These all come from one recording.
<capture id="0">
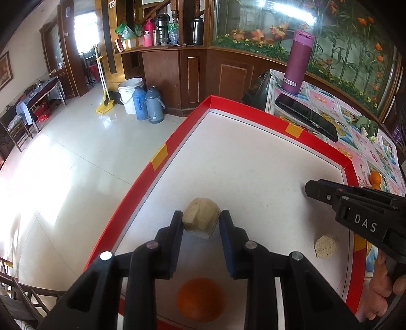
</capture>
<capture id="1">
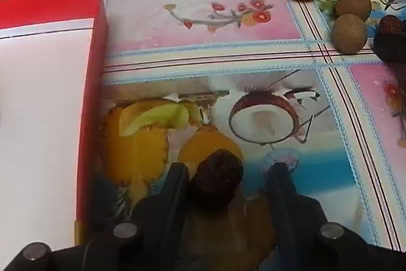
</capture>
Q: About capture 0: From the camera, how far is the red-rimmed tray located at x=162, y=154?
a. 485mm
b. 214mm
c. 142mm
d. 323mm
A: c
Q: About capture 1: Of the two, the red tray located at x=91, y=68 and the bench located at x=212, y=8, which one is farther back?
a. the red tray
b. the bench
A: b
